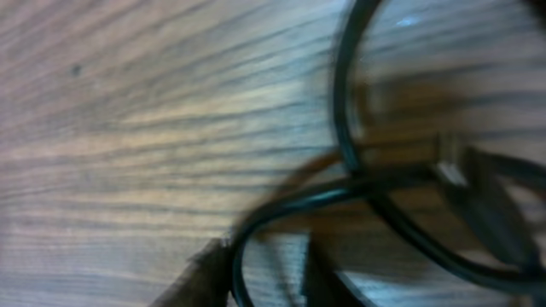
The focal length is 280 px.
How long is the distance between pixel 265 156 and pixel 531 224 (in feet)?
0.255

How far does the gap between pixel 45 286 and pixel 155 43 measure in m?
0.153

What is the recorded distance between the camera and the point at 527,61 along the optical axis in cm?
6.8

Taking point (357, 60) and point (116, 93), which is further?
point (116, 93)

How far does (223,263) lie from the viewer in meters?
0.090

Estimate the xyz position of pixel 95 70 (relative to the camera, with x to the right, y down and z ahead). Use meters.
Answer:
(-0.070, -0.033, 0.109)

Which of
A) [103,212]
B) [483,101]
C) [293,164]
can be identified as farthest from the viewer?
[103,212]

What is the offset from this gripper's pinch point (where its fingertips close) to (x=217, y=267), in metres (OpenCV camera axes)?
(-0.015, -0.002, -0.015)

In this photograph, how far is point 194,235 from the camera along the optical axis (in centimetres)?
11.3

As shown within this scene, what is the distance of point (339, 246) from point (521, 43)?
0.075 metres

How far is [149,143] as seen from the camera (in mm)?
109

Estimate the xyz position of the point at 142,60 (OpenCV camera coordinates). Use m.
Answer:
(-0.047, -0.034, 0.102)

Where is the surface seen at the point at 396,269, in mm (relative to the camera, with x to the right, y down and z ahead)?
(41, 39, 90)

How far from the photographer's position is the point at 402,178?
82mm

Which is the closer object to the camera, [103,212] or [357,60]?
[357,60]

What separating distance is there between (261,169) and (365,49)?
0.163ft

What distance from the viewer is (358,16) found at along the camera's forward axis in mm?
77

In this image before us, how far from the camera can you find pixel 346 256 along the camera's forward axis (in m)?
0.094

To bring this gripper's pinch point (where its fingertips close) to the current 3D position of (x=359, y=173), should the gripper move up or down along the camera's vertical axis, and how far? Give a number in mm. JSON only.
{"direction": "up", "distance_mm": 28}

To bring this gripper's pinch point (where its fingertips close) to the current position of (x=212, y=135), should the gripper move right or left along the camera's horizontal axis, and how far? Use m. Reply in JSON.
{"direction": "left", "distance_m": 0.021}

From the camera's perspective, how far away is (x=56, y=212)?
13.7 cm

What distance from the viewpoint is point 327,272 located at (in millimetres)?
74

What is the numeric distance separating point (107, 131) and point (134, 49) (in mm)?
37

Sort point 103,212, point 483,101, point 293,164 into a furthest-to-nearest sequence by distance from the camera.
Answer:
point 103,212 → point 293,164 → point 483,101

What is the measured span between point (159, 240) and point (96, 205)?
36mm

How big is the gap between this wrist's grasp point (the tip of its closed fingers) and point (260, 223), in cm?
1.2

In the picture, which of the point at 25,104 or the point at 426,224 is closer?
the point at 426,224
